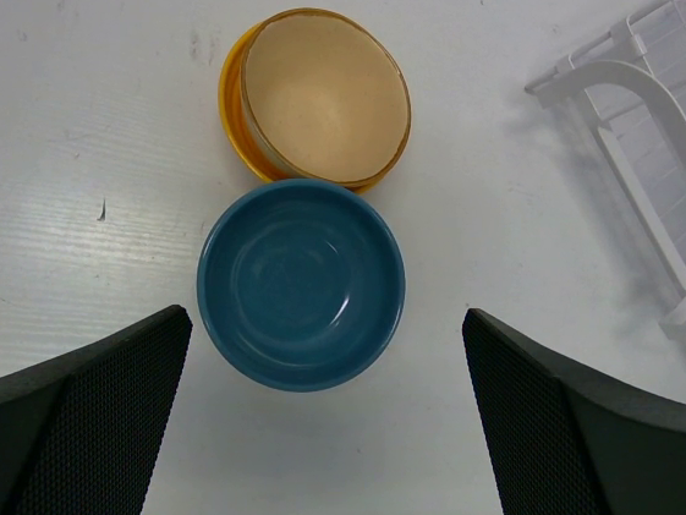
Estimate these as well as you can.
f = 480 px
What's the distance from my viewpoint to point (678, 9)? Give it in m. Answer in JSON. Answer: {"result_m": 0.489}
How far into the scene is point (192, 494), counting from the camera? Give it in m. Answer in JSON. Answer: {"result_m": 0.309}
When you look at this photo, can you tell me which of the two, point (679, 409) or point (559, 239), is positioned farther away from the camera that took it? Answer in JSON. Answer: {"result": "point (559, 239)"}
